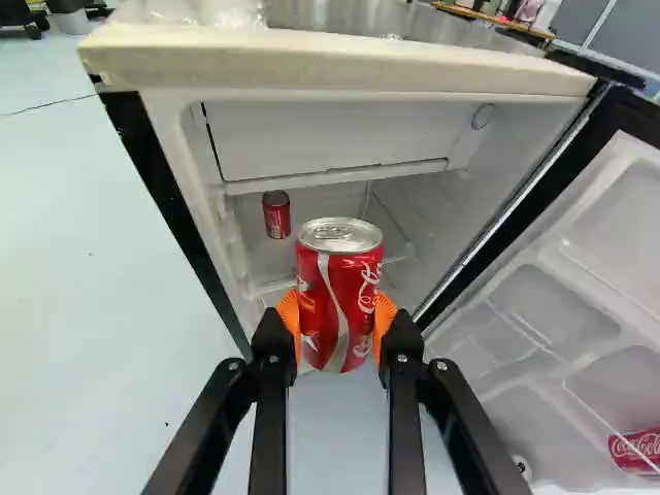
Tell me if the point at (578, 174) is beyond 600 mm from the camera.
No.
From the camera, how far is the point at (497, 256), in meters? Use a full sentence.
The estimated depth of the point at (497, 256) from the camera is 0.404 m.
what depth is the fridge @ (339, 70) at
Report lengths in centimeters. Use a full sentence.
The estimated depth of the fridge @ (339, 70) from the camera is 16.3 cm.
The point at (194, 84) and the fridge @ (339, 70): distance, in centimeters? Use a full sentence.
The point at (194, 84) and the fridge @ (339, 70) are 9.0 cm apart.
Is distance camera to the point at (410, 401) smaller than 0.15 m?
Yes.
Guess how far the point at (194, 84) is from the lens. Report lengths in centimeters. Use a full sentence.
The point at (194, 84) appears at a camera distance of 14.3 cm.
